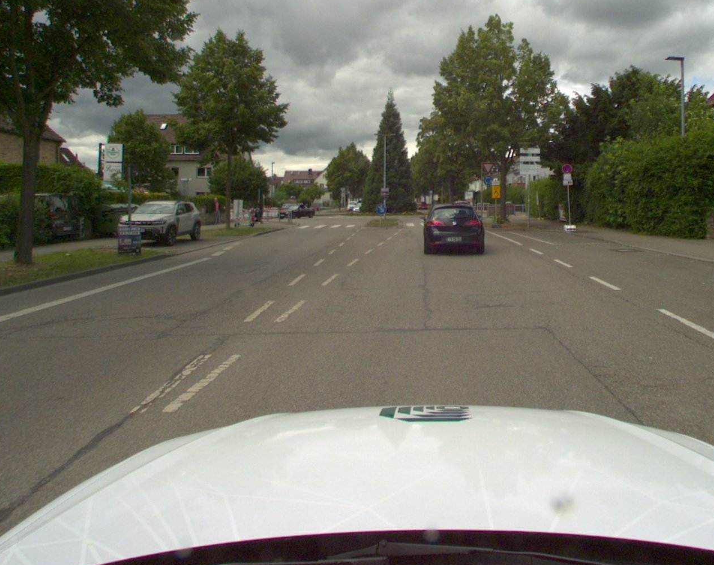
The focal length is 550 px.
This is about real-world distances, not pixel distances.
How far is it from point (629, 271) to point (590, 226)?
1655 cm

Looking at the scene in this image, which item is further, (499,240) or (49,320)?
(499,240)

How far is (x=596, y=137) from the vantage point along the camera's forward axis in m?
26.4

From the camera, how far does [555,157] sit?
26.9 m

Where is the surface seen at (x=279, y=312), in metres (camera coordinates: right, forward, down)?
(-1.02, 7.93, 0.38)

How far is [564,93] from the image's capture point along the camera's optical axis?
82.0 feet

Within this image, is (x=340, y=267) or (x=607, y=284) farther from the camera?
(x=340, y=267)

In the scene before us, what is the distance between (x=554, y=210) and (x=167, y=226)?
22.0m

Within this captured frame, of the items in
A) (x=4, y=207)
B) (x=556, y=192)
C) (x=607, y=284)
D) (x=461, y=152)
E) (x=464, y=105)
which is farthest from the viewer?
(x=461, y=152)

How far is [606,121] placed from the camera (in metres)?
26.0

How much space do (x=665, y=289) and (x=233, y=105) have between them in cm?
2349

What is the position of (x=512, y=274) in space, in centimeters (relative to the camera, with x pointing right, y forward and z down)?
(325, 1108, -17)

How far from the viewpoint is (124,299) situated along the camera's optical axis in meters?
9.56

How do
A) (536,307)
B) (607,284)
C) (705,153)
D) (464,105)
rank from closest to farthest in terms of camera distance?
(536,307), (607,284), (705,153), (464,105)

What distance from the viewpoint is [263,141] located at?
28636mm

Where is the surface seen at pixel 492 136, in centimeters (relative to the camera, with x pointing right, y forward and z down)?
(677, 2566, -710)

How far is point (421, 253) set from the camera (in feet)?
52.4

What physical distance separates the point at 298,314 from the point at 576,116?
945 inches

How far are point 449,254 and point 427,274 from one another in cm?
396

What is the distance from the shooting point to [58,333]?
7265 millimetres

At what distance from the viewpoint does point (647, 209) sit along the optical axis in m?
18.6

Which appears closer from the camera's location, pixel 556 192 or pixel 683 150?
pixel 683 150

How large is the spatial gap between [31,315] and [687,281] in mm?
10572
